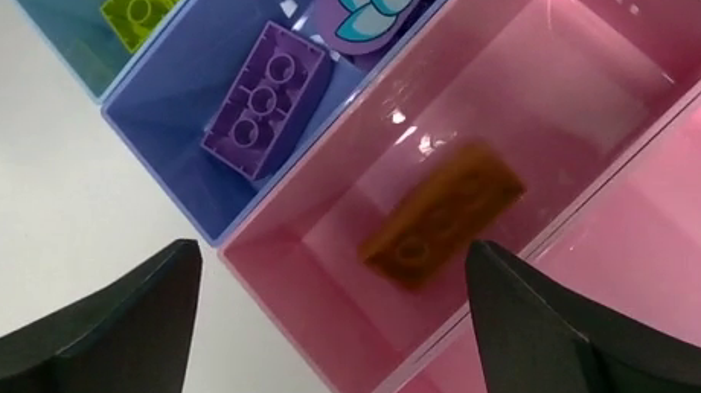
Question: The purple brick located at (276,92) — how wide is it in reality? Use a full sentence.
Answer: To fit around the purple brick located at (276,92), the fingers should spread 4 centimetres.

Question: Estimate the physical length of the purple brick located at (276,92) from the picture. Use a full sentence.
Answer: The real-world length of the purple brick located at (276,92) comes to approximately 6 centimetres.

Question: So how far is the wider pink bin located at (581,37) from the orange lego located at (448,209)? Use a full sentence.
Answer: A string stretched from the wider pink bin located at (581,37) to the orange lego located at (448,209) would measure 9 centimetres.

